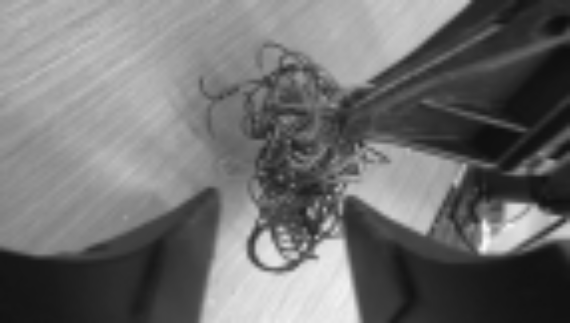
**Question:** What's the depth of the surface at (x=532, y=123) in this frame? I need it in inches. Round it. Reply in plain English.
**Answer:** The camera is 5 in from the surface at (x=532, y=123).

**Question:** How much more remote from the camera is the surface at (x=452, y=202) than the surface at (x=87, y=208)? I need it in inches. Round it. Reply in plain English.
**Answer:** The surface at (x=452, y=202) sits 9 in further back.

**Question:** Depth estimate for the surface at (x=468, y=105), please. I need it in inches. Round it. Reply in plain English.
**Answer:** Estimated at 5 in.

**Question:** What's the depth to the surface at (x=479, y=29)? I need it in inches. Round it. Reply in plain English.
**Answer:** Approximately 4 in.

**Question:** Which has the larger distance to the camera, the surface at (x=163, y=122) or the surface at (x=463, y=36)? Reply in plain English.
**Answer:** The more distant is the surface at (x=163, y=122).

